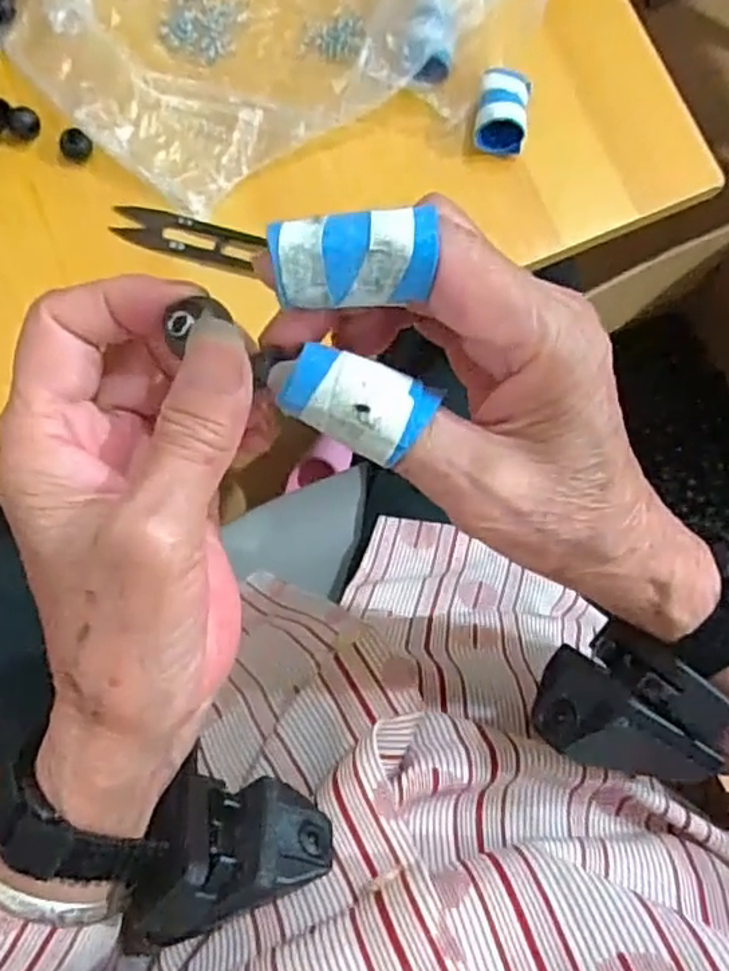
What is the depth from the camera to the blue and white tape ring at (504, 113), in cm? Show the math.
Opposite edges: (510, 69), (494, 157)
Actual span across the line of sight ≈ 5.0 cm
Span in the image = √((510 − 494)² + (157 − 69)²) = 89 px
Focal length ≈ 770 px
Depth = focal length × actual span ÷ span in the image = 770 × 5.0 ÷ 89 = 43.3 cm
